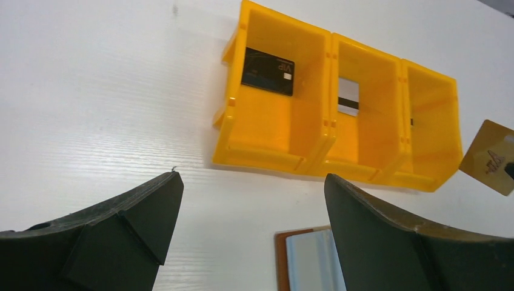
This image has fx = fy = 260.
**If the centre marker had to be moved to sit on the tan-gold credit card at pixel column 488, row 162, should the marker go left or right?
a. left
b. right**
b. right

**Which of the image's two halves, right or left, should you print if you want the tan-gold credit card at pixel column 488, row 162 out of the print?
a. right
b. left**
b. left

